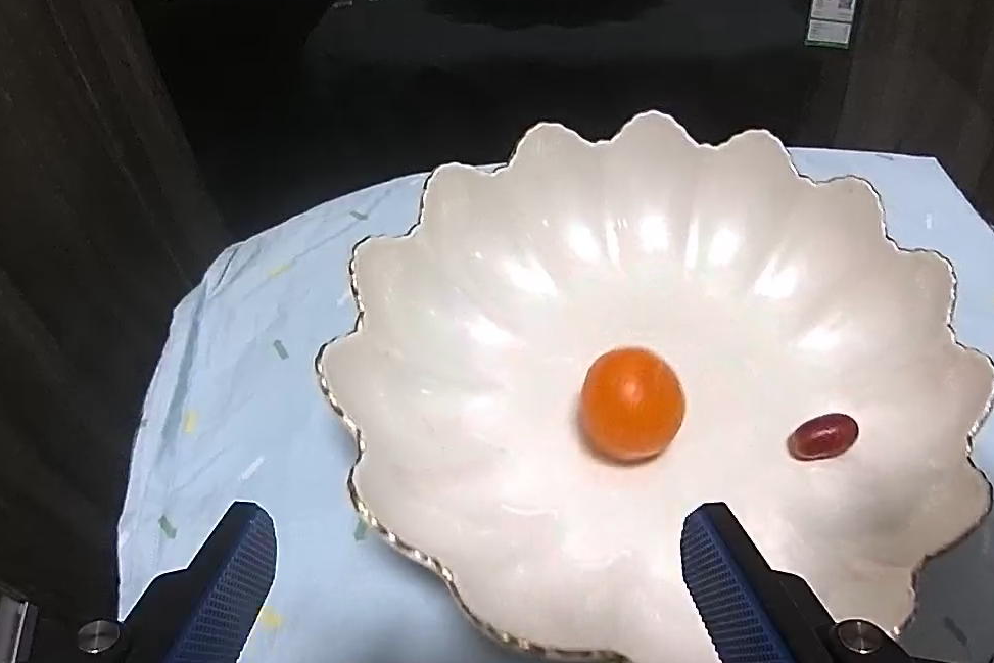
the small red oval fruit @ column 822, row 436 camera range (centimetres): 24
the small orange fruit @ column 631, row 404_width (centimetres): 4
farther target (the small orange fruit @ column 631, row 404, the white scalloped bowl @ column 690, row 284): white scalloped bowl
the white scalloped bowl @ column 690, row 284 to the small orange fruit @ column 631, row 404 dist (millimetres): 109
